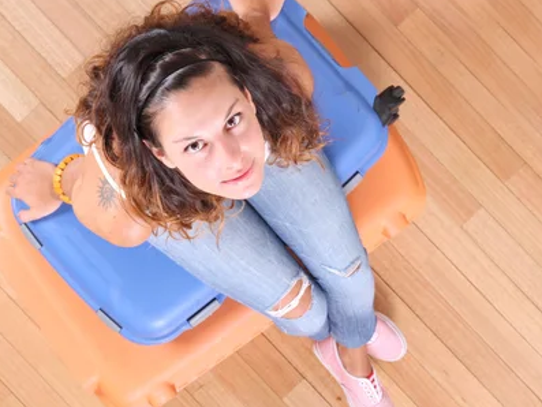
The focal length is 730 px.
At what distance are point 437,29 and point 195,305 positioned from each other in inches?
32.5

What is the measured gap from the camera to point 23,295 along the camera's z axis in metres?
1.38

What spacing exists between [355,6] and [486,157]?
444 millimetres

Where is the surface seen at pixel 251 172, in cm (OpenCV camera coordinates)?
(-2, -4, 93)

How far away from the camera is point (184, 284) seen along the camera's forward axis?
50.3 inches

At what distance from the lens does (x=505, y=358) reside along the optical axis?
1562mm

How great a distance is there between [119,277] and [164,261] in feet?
0.28

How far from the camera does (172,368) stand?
52.4 inches

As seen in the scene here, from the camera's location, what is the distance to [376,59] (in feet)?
5.31

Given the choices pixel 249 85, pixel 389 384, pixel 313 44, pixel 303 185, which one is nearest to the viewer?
pixel 249 85

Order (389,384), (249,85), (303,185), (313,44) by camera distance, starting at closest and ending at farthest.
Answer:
(249,85), (303,185), (313,44), (389,384)

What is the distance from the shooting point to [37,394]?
1.58 metres

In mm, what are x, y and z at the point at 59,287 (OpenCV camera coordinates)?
(-385, 153, 1344)

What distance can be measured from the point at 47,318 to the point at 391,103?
74cm

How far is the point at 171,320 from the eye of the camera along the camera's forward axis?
50.4 inches

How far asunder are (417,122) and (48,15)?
85 cm

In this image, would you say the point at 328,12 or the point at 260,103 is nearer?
the point at 260,103

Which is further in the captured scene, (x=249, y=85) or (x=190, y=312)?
(x=190, y=312)

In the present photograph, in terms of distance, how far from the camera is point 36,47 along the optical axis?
5.35 ft

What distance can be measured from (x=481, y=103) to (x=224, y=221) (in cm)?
77

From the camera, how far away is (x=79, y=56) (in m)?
1.63

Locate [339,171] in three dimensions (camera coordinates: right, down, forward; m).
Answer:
(0.12, -0.05, 1.25)

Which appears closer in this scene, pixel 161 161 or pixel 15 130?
pixel 161 161
